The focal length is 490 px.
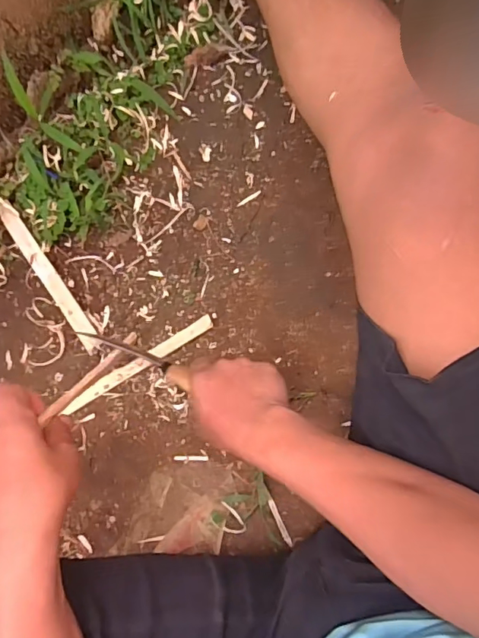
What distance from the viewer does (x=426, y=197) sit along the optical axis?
28.7cm

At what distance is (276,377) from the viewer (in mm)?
450

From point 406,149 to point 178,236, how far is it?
35.0 centimetres

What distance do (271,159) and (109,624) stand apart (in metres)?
0.47

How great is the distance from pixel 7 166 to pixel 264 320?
0.38m

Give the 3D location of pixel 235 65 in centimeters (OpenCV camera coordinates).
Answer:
(-0.5, -29.3, 56.7)

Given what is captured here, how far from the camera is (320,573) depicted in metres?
0.39

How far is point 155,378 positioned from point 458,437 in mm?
370

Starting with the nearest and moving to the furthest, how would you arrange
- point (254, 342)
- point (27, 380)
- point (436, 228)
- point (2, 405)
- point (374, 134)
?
point (436, 228) → point (374, 134) → point (2, 405) → point (254, 342) → point (27, 380)

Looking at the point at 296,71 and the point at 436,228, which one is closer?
the point at 436,228

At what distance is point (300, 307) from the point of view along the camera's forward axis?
0.54 meters

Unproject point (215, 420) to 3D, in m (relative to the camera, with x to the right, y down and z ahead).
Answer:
(-0.021, 0.088, 0.427)

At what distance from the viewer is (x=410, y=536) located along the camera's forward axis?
1.012 feet

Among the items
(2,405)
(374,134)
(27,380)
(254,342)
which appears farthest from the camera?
(27,380)

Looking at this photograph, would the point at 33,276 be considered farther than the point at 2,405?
Yes

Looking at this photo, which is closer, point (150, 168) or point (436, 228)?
point (436, 228)

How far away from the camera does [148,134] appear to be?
60.4 cm

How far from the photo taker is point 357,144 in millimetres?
331

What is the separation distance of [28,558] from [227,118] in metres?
0.48

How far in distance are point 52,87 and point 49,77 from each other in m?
0.01

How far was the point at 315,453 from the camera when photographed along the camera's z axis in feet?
1.21

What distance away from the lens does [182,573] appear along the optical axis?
1.336ft

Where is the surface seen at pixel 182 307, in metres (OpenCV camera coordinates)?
(-0.069, -0.014, 0.590)
